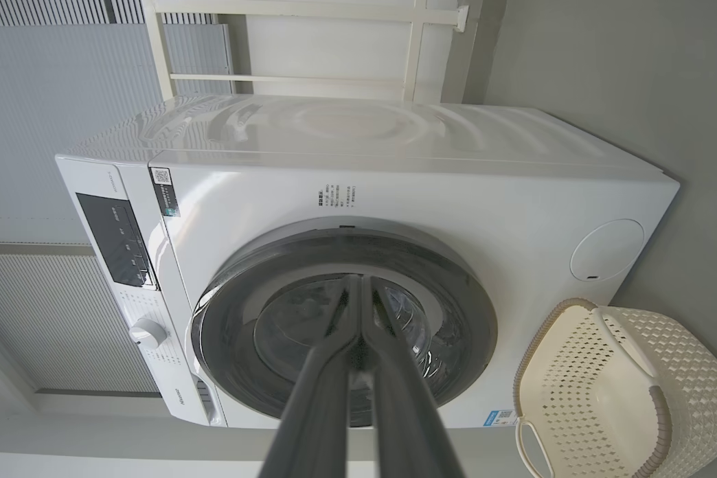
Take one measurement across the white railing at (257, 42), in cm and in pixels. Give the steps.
Physical size ~ 77.6 cm
Endpoints: (150, 42), (421, 42)
Apparent size = 421 - 150 = 271 px
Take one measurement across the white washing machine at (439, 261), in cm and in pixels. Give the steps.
Physical size ~ 75.2 cm
Endpoints: (100, 261), (634, 261)
Apparent size = 634 - 100 = 534 px
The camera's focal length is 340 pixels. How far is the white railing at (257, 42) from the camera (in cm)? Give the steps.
Depth = focal length * physical size / apparent size = 340 * 77.6 / 271 = 97.4 cm
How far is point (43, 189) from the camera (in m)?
1.215
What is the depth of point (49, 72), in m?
1.013
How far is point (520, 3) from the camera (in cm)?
83.8
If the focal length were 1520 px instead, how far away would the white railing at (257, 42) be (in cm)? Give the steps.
Depth = focal length * physical size / apparent size = 1520 * 77.6 / 271 = 435.2 cm
